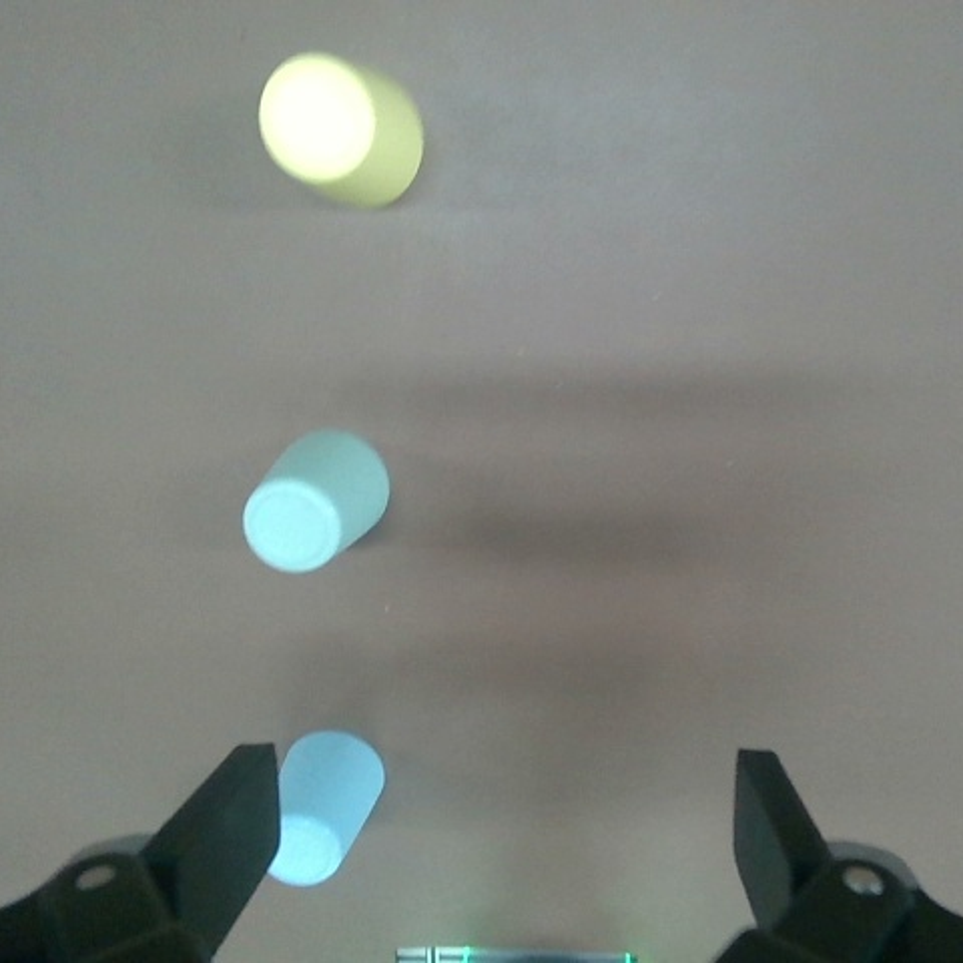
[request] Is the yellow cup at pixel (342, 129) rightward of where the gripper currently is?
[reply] no
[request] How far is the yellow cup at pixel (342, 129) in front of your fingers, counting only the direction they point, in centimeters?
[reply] approx. 23.8 cm
